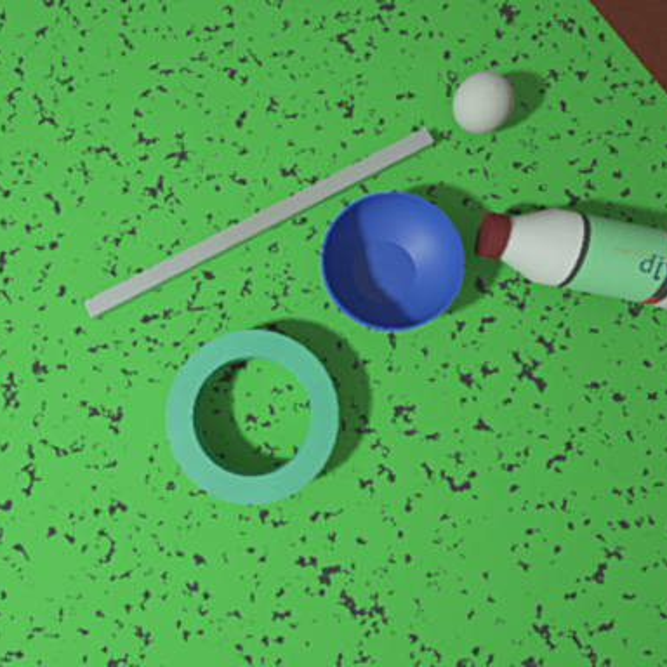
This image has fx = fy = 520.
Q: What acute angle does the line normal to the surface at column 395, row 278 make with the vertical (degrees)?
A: 0
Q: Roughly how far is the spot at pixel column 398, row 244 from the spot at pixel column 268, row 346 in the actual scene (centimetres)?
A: 11.8
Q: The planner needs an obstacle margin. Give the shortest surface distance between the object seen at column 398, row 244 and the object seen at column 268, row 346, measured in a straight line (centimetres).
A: 3.3
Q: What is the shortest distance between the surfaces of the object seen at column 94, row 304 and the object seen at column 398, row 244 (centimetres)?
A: 2.5
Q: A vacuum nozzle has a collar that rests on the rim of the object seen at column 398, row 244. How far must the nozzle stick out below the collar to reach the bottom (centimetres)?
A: 3.1
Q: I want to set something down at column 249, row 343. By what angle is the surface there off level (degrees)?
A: 0
